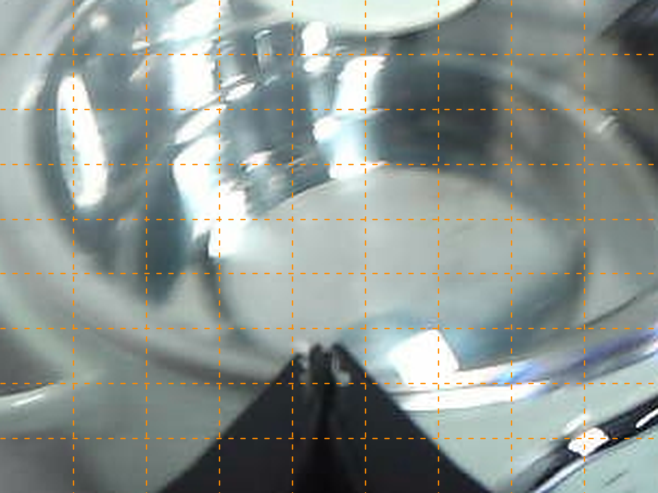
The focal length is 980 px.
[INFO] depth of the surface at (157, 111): 13.3 in.
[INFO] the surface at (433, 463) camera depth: 3.9 in.
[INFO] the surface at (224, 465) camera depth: 3.8 in.
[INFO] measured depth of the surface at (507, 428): 8.4 in.
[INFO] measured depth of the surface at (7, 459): 14.0 in.
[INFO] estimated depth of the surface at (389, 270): 14.1 in.
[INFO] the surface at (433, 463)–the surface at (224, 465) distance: 0.8 in.
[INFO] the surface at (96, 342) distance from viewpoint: 8.7 in.
